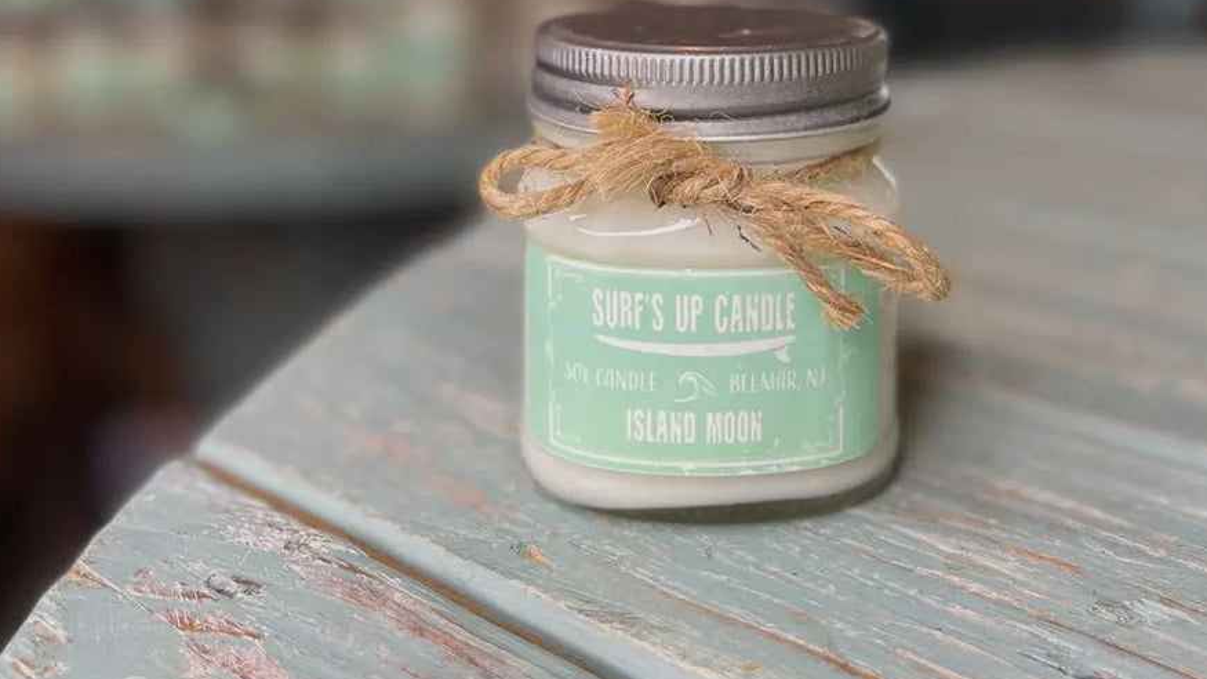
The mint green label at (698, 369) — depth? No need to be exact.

About 53 centimeters

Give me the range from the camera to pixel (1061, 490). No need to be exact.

About 56 centimeters

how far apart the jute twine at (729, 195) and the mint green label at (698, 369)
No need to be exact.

About 4 centimeters

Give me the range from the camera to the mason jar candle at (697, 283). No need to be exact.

About 53 centimeters

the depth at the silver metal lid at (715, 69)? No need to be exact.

About 53 centimeters

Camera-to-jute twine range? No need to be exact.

About 52 centimeters

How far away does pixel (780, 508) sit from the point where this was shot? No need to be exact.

About 54 centimeters

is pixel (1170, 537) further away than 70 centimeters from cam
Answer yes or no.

No

